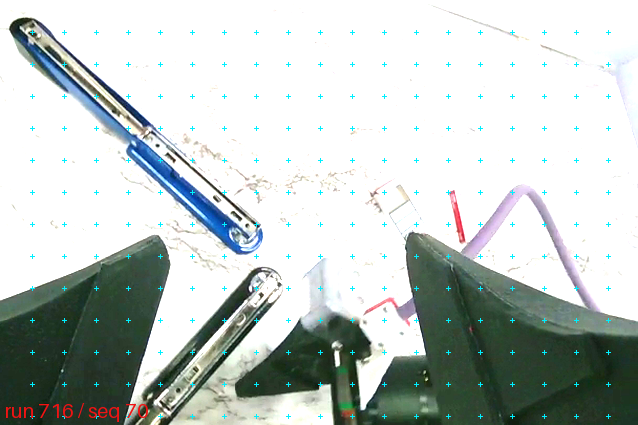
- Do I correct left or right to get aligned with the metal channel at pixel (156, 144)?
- Relative to my fingers, the metal channel at pixel (156, 144) is on my left.
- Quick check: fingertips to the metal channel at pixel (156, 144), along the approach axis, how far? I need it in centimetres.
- Depth-wise, along the approach, the metal channel at pixel (156, 144) lies in front of the fingers by 19 centimetres.
